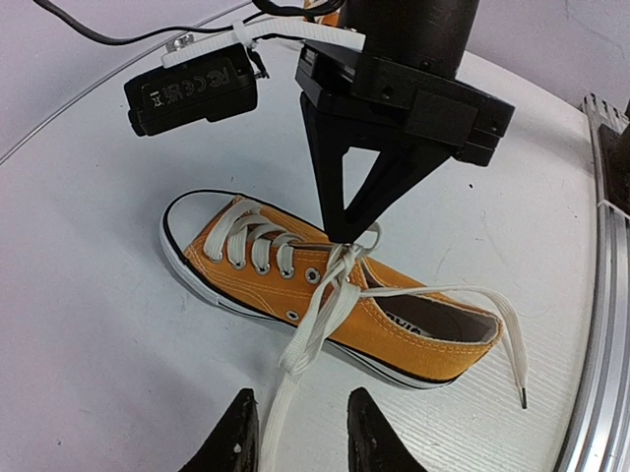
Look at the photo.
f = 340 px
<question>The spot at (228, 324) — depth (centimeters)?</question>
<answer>23.4 centimetres</answer>
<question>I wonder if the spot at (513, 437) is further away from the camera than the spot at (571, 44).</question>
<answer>nope</answer>
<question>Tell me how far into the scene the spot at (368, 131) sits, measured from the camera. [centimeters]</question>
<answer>12.8 centimetres</answer>
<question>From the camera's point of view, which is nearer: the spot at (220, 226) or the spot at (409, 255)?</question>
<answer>the spot at (220, 226)</answer>
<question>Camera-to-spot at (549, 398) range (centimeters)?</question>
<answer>19.8 centimetres</answer>
